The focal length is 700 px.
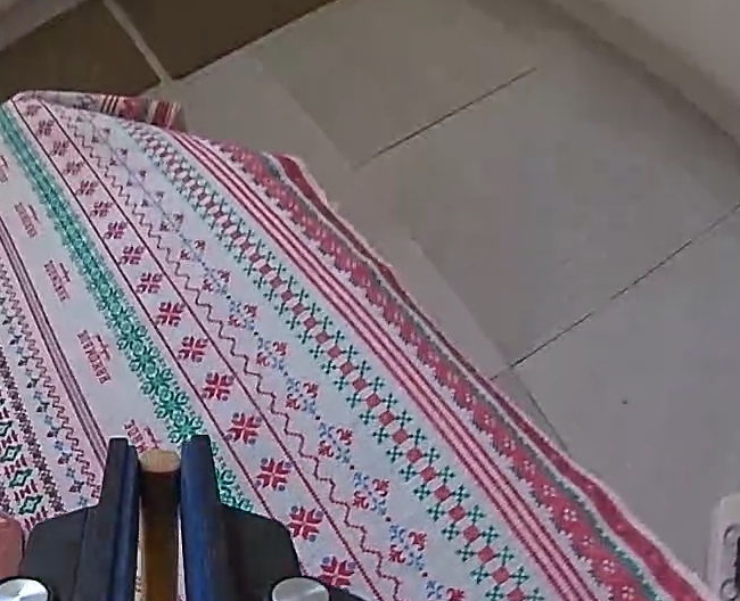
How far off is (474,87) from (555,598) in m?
0.659

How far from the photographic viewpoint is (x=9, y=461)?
0.335m

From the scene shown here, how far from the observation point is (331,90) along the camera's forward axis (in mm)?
850

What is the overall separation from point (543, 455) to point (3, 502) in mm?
274

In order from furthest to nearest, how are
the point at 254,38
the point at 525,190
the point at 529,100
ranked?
1. the point at 254,38
2. the point at 529,100
3. the point at 525,190

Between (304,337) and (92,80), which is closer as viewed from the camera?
(304,337)

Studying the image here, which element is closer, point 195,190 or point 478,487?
point 478,487

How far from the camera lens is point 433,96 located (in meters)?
0.810

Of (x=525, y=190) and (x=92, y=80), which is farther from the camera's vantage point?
(x=92, y=80)

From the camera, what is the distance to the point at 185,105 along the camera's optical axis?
2.928 feet

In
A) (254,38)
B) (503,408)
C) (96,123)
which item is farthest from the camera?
(254,38)

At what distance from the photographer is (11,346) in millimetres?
380

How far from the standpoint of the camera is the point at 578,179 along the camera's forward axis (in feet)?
2.312

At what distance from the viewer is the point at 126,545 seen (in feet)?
0.284

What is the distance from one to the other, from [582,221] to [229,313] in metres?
0.434

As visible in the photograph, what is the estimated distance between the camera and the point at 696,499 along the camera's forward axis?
51.1 centimetres

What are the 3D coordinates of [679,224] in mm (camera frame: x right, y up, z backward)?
(316, 71, -655)

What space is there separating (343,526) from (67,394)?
172mm

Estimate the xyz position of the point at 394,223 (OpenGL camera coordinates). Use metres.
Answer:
(0.026, 0.077, -0.718)

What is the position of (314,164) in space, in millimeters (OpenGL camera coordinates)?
(-60, 153, -784)

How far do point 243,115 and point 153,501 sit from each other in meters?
0.798

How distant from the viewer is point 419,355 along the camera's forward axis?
337 millimetres

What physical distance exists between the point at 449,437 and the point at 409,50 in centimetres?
67.4
